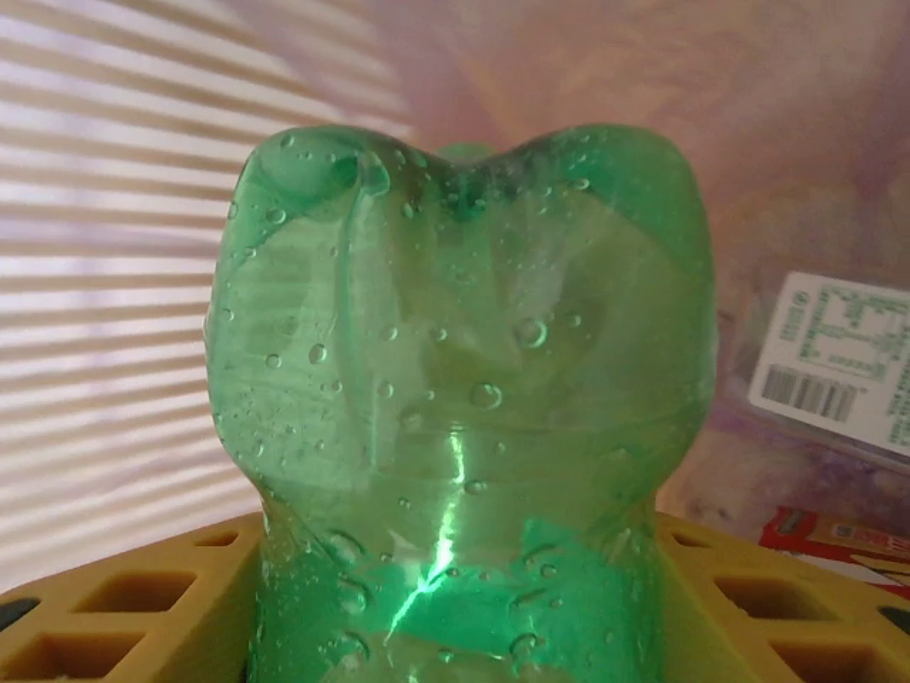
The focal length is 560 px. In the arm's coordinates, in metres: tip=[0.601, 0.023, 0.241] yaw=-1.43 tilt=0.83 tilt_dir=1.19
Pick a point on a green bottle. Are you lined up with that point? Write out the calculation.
Green bottle: at (462, 413)
Spot straight below the gripper: (763, 397)
Error right in the picture ~ 0.018 m, after correcting for the viewing angle (in raw pixels, the point is left of the landing spot)
Error up in the picture ~ 0.027 m, after correcting for the viewing angle (in raw pixels, the point is below the landing spot)
Picture right, in the arm's axes = (cos(yaw), sin(yaw)) = (cos(-1.43), sin(-1.43)) = (0.140, -0.990)
Picture up, in the arm's axes = (-sin(yaw), cos(yaw)) = (0.990, 0.140)
Move = error right * picture right + error up * picture up = 0.018 * (0.140, -0.990) + 0.027 * (0.990, 0.140) = (0.029, -0.014) m
New position = tip + move = (0.601, 0.023) + (0.029, -0.014) = (0.630, 0.009) m
Distance to move = sqrt(0.029**2 + (-0.014)**2) = 0.032 m
Lined up (within 0.02 m)? 0.032 >= 0.02, so no
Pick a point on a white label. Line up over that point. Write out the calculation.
White label: at (832, 363)
Spot straight below the gripper: (763, 397)
Error right in the picture ~ 0.021 m
Error up in the picture ~ 0.014 m
Picture right, in the arm's axes = (cos(yaw), sin(yaw)) = (cos(-1.43), sin(-1.43)) = (0.140, -0.990)
Picture up, in the arm's axes = (-sin(yaw), cos(yaw)) = (0.990, 0.140)
Move = error right * picture right + error up * picture up = 0.021 * (0.140, -0.990) + 0.014 * (0.990, 0.140) = (0.017, -0.019) m
New position = tip + move = (0.601, 0.023) + (0.017, -0.019) = (0.618, 0.004) m
Distance to move = sqrt(0.017**2 + (-0.019)**2) = 0.025 m
Already lined up (within 0.02 m)? 0.025 >= 0.02, so no
